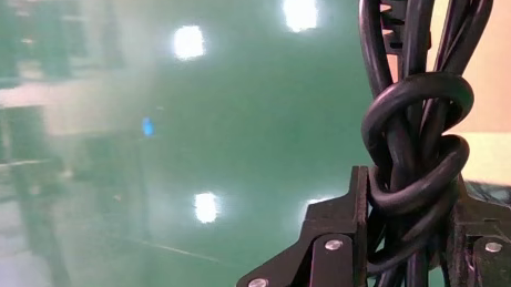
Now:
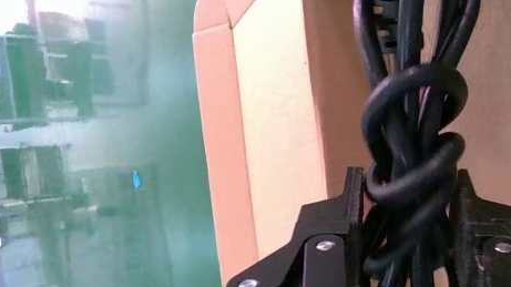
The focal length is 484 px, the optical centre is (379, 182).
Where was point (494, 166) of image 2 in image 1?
out of view
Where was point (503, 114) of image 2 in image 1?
out of view
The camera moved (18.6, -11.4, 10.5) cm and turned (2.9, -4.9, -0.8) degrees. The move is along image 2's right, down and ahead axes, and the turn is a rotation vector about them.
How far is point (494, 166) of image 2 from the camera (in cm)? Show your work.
In image 1: out of view, so can't triangulate
Depth ≈ 24.0 cm
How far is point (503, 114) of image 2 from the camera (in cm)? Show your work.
In image 1: out of view, so can't triangulate
Depth ≈ 23.4 cm
